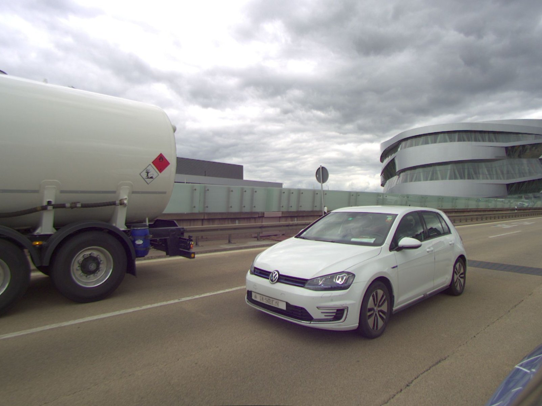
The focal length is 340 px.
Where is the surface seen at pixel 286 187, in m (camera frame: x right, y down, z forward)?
(0.70, -0.66, 14.94)

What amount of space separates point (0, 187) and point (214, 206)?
827cm

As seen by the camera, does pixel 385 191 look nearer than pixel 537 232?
No

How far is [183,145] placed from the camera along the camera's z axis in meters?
6.13

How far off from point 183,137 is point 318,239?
3.18 metres

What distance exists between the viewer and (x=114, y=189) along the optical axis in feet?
17.6

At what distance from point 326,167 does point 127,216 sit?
1076cm

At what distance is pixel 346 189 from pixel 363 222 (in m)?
12.3

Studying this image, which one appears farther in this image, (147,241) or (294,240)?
(147,241)

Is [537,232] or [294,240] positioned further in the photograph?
[537,232]

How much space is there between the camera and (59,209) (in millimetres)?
5075

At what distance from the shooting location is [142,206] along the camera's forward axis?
19.6ft

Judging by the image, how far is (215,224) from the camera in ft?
35.8

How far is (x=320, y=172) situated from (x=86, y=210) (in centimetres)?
1154

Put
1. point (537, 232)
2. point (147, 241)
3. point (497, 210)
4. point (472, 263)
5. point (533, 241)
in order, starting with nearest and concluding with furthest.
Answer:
point (147, 241)
point (472, 263)
point (533, 241)
point (537, 232)
point (497, 210)

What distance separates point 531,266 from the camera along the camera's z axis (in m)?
8.18

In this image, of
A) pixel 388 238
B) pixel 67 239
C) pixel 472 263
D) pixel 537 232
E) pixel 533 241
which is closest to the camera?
pixel 388 238

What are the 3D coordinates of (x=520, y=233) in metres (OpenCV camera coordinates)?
(12.05, 1.40, 16.89)

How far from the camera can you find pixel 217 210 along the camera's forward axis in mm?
12611

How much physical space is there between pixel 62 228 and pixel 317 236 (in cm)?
395

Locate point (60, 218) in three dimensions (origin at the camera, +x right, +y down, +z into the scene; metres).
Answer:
(-3.36, 0.23, 5.21)

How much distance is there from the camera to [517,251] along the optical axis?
10646 mm

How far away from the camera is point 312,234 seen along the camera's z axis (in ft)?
16.7
